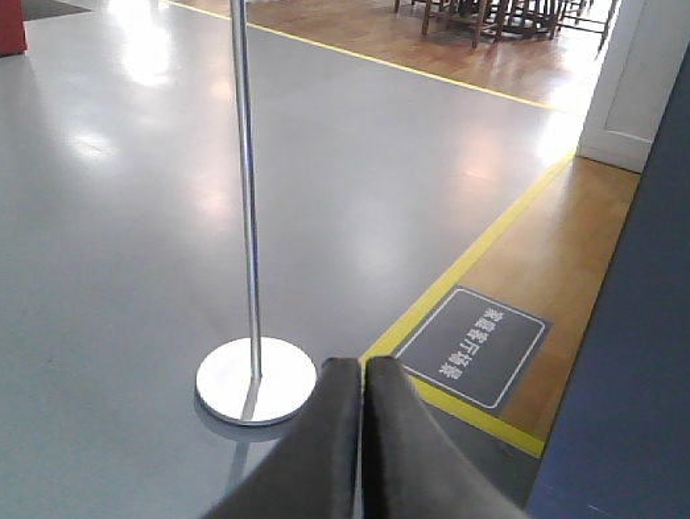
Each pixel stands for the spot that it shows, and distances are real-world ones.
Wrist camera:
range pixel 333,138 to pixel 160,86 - 101cm.
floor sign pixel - 474,346
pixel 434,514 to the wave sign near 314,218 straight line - Not in this picture.
